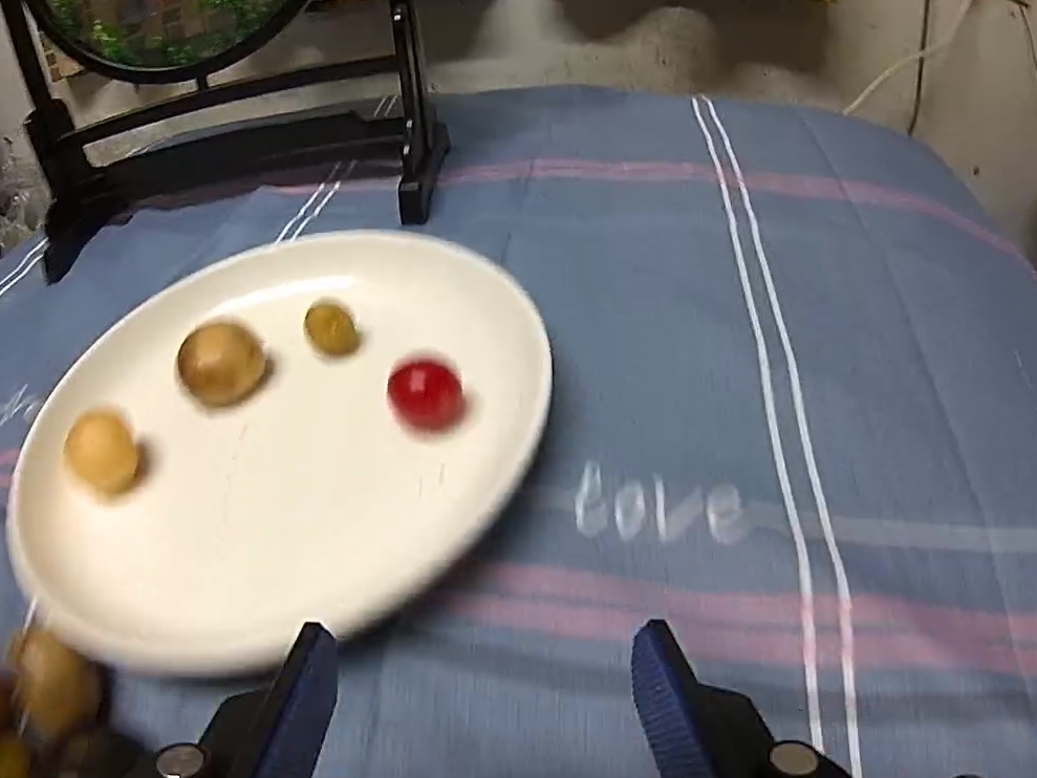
1. i wonder if the red round fruit seen at (x=424, y=391) is wider than 7 cm
Reply YES or NO.
NO.
2. Quick one: depth of the white oval plate?
25.6 cm.
